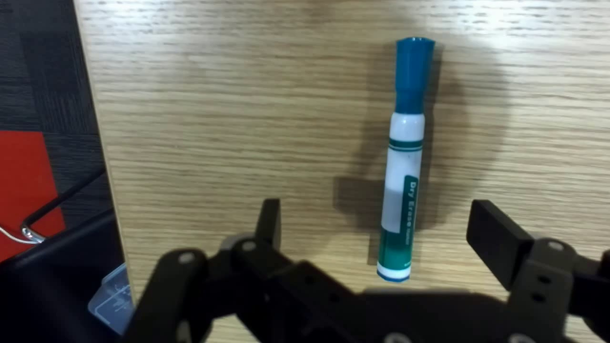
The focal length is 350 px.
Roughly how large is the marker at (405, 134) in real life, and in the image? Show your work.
True size ~ 13.5 cm
Edge pixels: (390, 280), (416, 37)
Apparent size = sqrt((416 - 390)**2 + (280 - 37)**2) = 244 px
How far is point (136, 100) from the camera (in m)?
0.198
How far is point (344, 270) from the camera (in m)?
0.229
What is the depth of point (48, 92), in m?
1.002
